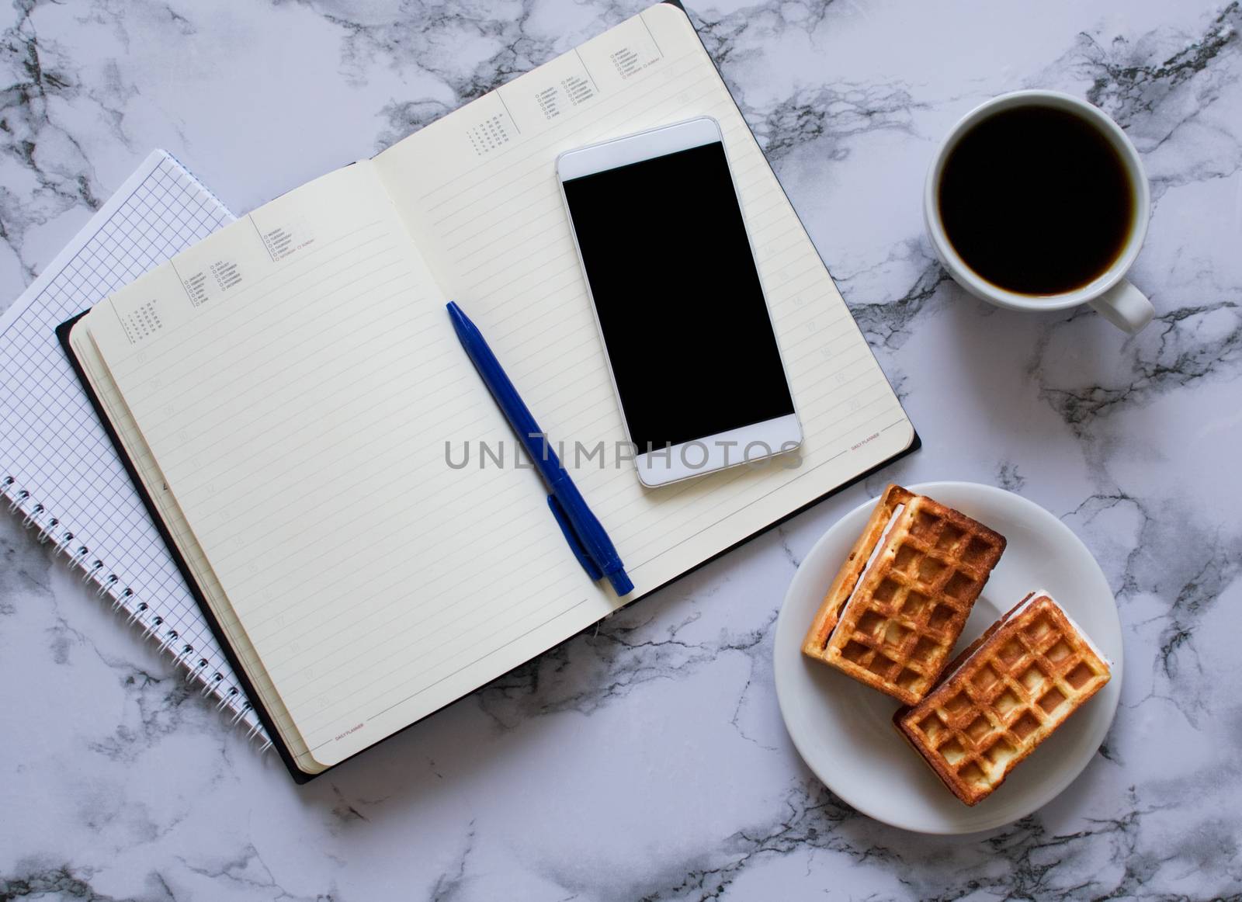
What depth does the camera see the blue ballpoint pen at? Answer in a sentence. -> It's 0.53 metres away.
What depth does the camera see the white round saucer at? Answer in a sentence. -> It's 0.54 metres away.
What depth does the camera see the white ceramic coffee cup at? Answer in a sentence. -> It's 0.49 metres away.
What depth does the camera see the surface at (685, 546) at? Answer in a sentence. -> It's 0.54 metres away.
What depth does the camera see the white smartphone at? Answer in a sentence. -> It's 0.54 metres away.
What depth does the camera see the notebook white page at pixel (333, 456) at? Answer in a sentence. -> It's 0.53 metres away.
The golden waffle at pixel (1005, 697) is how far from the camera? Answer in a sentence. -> The depth is 0.52 metres.
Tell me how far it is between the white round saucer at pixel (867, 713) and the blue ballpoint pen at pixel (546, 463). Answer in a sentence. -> My estimate is 0.17 metres.
